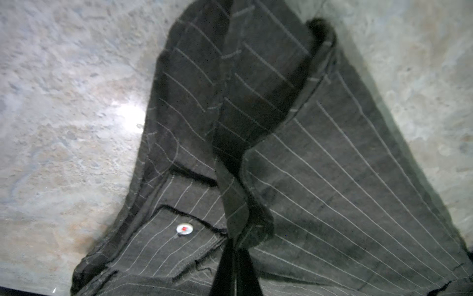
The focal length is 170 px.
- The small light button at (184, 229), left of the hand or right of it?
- left
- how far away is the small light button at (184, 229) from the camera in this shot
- Looks like 12.0 centimetres.
